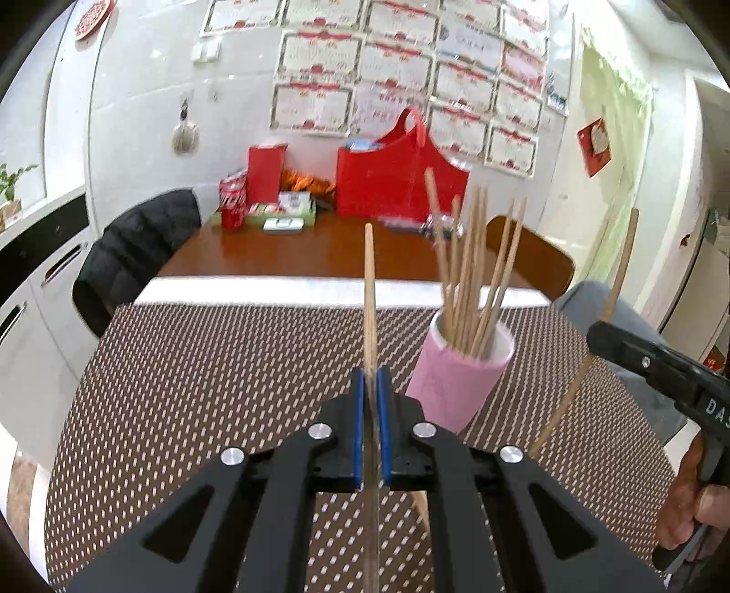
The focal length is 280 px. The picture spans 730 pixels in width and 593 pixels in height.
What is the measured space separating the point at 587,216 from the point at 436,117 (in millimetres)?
1261

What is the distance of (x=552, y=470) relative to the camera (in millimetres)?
220

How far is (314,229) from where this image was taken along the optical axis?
2.280ft

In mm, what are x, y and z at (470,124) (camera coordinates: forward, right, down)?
(864, 395, -695)

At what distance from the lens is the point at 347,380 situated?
31.0cm

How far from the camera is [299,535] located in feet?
0.14

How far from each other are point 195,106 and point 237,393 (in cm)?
97.6

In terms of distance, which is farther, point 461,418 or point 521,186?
point 521,186

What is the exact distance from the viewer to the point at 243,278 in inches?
17.45

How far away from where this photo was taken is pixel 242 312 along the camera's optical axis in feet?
1.22

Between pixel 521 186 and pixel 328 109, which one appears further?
pixel 521 186

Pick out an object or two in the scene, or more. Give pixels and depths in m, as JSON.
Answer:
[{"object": "pale wooden chopstick", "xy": [370, 292], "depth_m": 0.155}, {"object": "brown dotted woven mat", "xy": [205, 388], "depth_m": 0.260}]

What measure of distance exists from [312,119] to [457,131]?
536 millimetres

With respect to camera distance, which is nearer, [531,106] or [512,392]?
[512,392]

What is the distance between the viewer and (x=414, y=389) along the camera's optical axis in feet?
0.87

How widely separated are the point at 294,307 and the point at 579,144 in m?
1.69

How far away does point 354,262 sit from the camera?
1.834 ft

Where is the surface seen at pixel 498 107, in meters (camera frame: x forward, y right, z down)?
(0.824, 0.526, -0.793)
